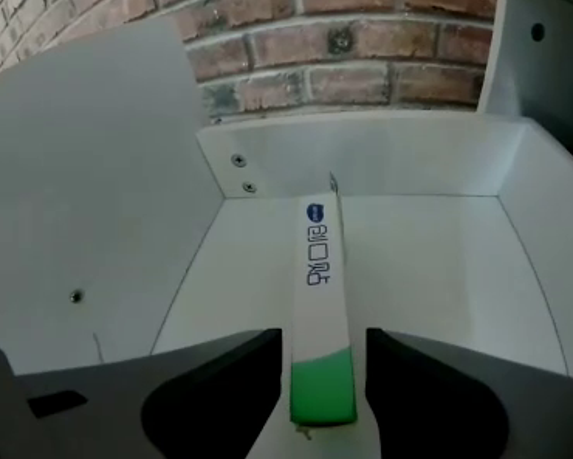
> Which one is farther, camera-wise: the open drawer located at x=440, y=272 or the surface at x=177, y=264? Return JSON.
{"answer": "surface at x=177, y=264"}
> So how far away from us is the surface at x=525, y=273 in this picture in centimeters? Return JSON.
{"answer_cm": 12.7}
> Which is the more distant of the surface at x=429, y=251 and the surface at x=404, y=202? Return JSON.
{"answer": "surface at x=404, y=202"}
> At what distance from the camera does the surface at x=147, y=78 appear in centimeters? Return JSON.
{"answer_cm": 15.1}
> Can you tell how far the surface at x=346, y=129 is from the camera in centimeters? Return JSON.
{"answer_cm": 17.6}
> For this image, determine the depth of the surface at x=496, y=126. Use centimeters. Return JSON.
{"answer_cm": 13.5}
> distance the open drawer located at x=440, y=272 and the surface at x=404, y=202
Use centimeters. Return JSON.
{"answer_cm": 7.5}
> Please estimate how far the surface at x=496, y=126 lies from the surface at x=429, y=251. Use centimeters. Return JSON.
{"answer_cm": 11.9}
